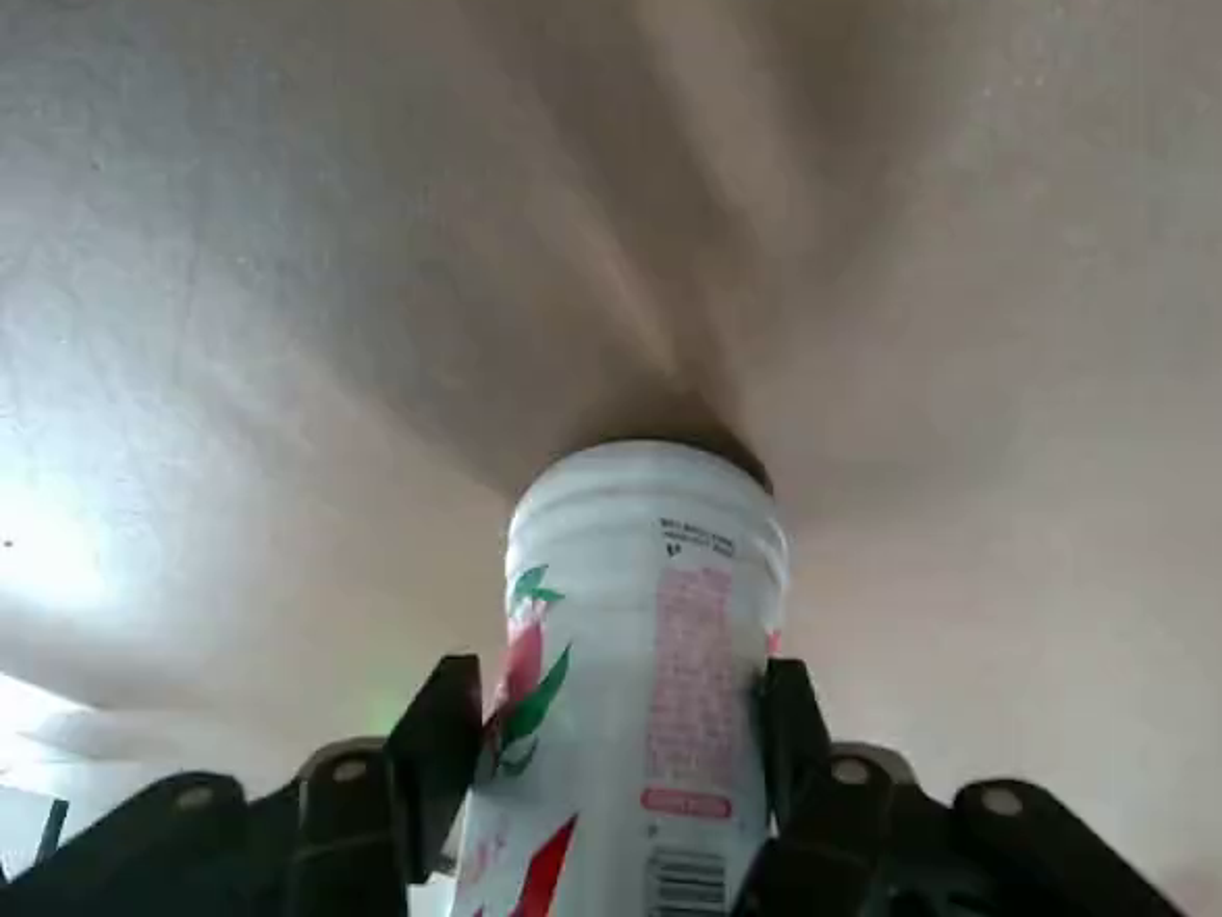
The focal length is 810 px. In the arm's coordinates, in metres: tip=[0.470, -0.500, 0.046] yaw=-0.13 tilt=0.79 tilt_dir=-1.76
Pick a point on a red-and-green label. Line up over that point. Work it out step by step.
Red-and-green label: pixel (659, 691)
Where the gripper would land: (649, 467)
Gap right in the picture ≈ 0.007 m
Gap up in the picture ≈ 0.021 m (measured in the arm's xy plane; from this camera angle, the point appears below the landing spot)
Picture right, in the arm's axes = (cos(yaw), sin(yaw)) = (cos(-0.13), sin(-0.13)) = (0.992, -0.130)
Picture up, in the arm's axes = (-sin(yaw), cos(yaw)) = (0.130, 0.992)
Move = gap right × picture right + gap up × picture up = 0.007 × (0.992, -0.130) + 0.021 × (0.130, 0.992) = (0.010, 0.020) m
Target = tip + move = (0.470, -0.500) + (0.010, 0.020) = (0.480, -0.480) m
Distance to move = √(0.010² + 0.020²) = 0.022 m
Lined up before moving (within 0.02 m)? 0.022 ≥ 0.02, so no
